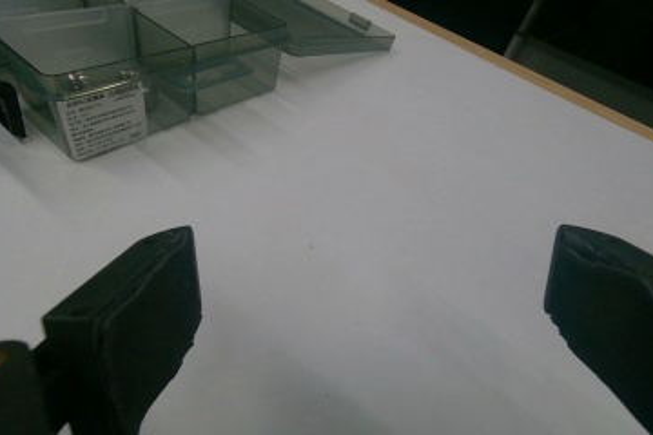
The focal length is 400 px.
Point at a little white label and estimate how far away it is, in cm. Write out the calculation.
Pixel: (104, 118)
Edges: (65, 131), (144, 111)
Size in pixels = √((144 - 65)² + (131 - 111)²) = 81 px
Actual size ≈ 3.3 cm
Distance from the camera = focal length × actual size / size in pixels = 400 × 3.3 / 81 = 16.3 cm
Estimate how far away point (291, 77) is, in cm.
26.7
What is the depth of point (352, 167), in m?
0.21
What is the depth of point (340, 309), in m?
0.15
